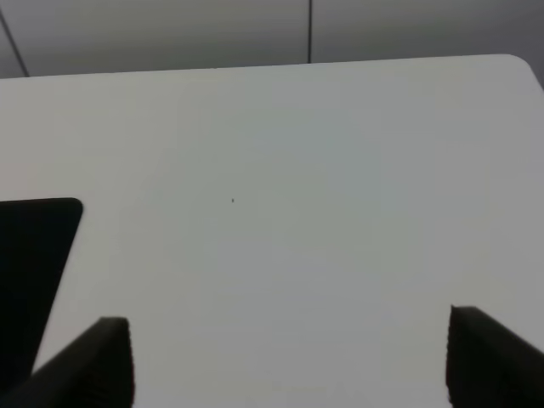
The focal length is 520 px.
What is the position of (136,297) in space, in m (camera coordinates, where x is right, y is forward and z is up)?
(-0.118, 0.447, -0.079)

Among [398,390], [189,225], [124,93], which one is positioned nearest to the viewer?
[398,390]

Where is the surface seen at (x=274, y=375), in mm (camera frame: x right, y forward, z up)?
(0, 391, -128)

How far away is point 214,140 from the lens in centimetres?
58.3

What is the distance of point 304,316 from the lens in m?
0.425

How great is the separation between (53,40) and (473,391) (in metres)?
0.764

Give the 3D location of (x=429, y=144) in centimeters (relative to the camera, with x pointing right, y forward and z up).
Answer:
(17.1, 57.0, 6.6)

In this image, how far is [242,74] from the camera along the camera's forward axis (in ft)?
2.187

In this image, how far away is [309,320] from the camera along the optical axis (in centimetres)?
42.3

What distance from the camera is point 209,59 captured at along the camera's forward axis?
76.8 centimetres

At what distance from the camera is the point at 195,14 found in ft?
2.356

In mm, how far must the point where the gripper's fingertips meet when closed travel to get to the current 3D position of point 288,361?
293

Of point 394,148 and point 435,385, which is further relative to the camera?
point 394,148

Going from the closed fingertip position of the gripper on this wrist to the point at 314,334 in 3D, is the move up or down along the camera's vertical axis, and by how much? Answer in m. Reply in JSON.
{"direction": "down", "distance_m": 0.074}

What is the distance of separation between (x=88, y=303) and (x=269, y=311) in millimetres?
156

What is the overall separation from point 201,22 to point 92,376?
68.7 centimetres

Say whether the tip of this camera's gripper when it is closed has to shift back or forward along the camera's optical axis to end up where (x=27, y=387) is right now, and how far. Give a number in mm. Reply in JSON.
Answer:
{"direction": "back", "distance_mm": 30}

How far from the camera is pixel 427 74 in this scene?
0.662m

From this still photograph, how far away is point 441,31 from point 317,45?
179 mm

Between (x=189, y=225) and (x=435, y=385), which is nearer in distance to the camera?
(x=435, y=385)

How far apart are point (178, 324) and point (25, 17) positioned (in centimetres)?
52.0

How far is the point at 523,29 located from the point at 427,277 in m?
0.497

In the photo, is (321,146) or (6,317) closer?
(6,317)

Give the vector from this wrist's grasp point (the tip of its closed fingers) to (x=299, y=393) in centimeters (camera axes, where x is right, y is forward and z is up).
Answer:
(1.6, 26.0, -10.8)

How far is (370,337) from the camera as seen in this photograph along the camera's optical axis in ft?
1.342

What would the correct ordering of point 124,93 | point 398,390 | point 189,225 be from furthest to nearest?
point 124,93, point 189,225, point 398,390

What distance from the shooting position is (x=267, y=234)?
48.8cm
